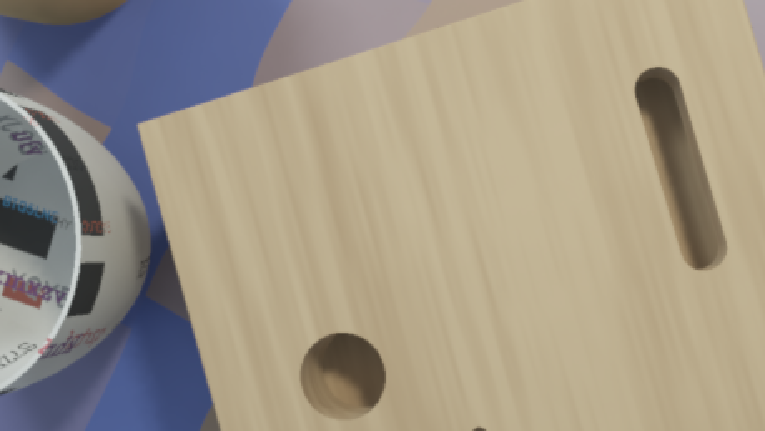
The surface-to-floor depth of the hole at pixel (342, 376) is 2cm.
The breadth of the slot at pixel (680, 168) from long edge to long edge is 1cm.
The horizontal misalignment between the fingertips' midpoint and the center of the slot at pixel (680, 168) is 7cm.
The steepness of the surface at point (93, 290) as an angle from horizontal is 88°.
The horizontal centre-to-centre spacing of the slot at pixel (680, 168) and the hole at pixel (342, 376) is 10cm.
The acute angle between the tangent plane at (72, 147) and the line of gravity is 2°.
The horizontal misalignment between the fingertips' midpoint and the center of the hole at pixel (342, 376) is 6cm.
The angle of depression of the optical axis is 77°.
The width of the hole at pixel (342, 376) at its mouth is 2cm.
